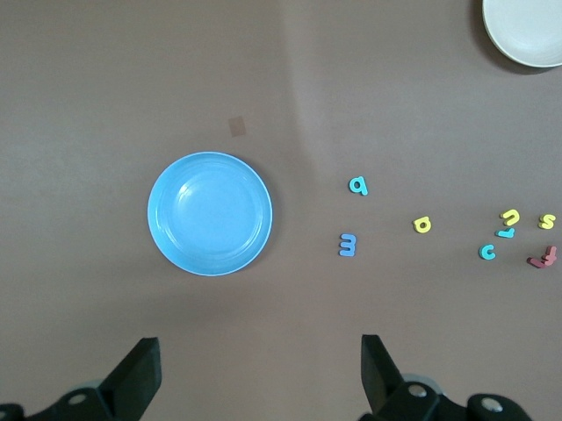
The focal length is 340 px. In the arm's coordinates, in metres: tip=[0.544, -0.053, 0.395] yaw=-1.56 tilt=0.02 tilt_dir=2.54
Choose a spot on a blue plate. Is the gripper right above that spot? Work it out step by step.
Blue plate: at (209, 202)
Spot straight below the gripper: (280, 227)
Offset right in the image ≈ -0.114 m
Offset up in the image ≈ 0.045 m
Image right, in the arm's axes = (cos(yaw), sin(yaw)) = (cos(-1.56), sin(-1.56)) = (0.011, -1.000)
Image up, in the arm's axes = (-sin(yaw), cos(yaw)) = (1.000, 0.011)
Move = offset right * image right + offset up * image up = -0.114 * (0.011, -1.000) + 0.045 * (1.000, 0.011) = (0.044, 0.114) m
New position = tip + move = (0.544, -0.053) + (0.044, 0.114) = (0.588, 0.061) m
Length of the move = sqrt(0.044^2 + 0.114^2) = 0.122 m
Lined up (within 0.02 m)? 0.122 >= 0.02, so no
